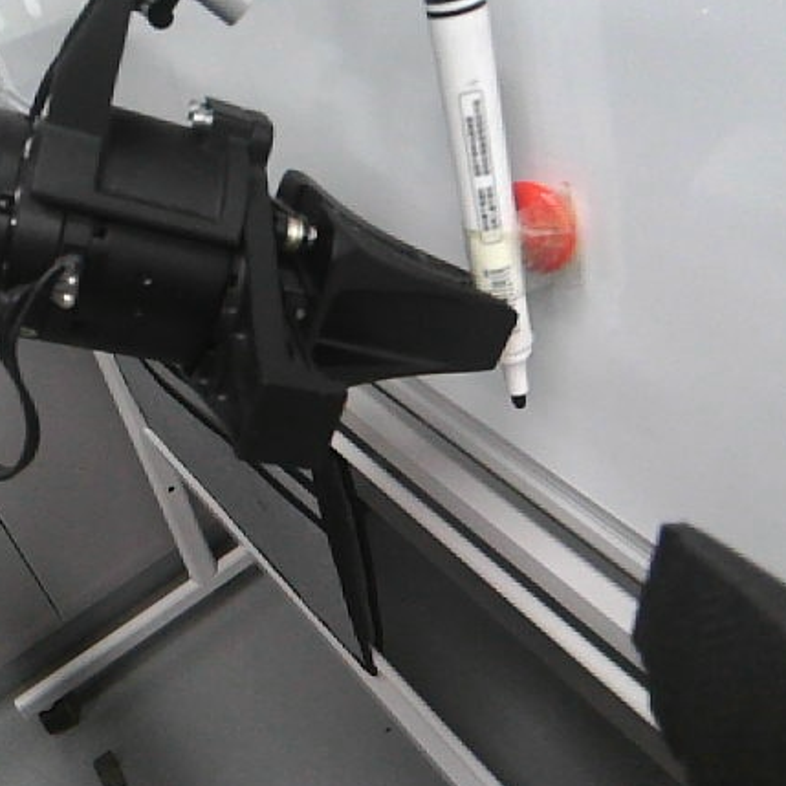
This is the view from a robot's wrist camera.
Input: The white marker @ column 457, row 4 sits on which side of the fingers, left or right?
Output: Right, as far as I can tell.
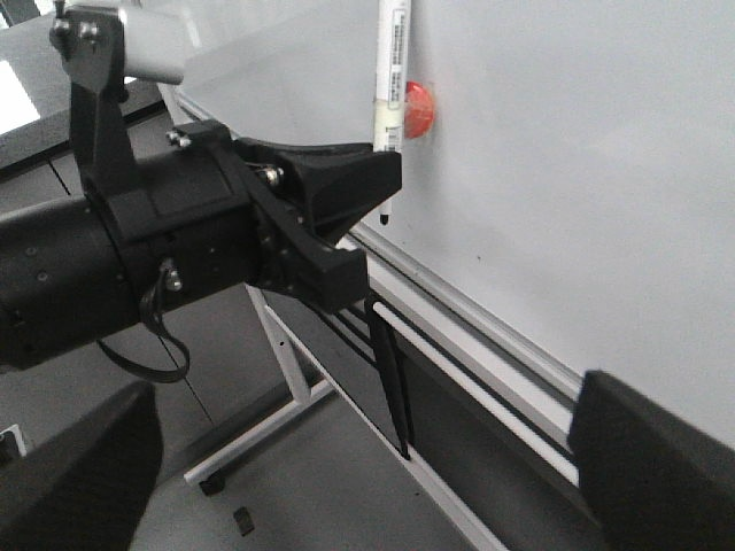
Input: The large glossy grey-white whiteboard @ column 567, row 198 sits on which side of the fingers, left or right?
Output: Right, as far as I can tell.
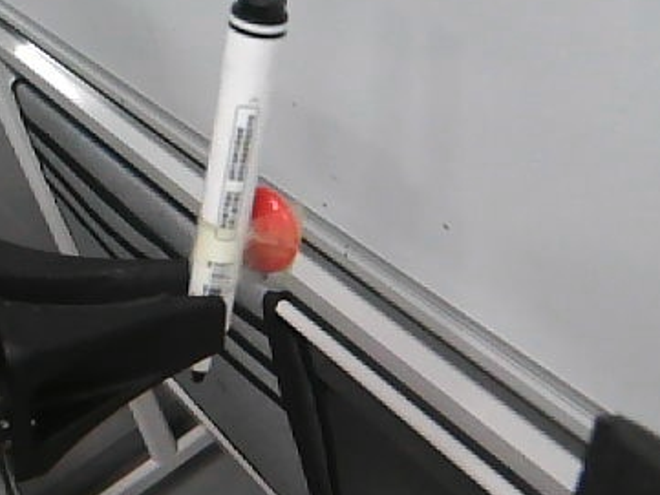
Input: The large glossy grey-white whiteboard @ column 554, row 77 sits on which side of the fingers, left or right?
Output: Right, as far as I can tell.
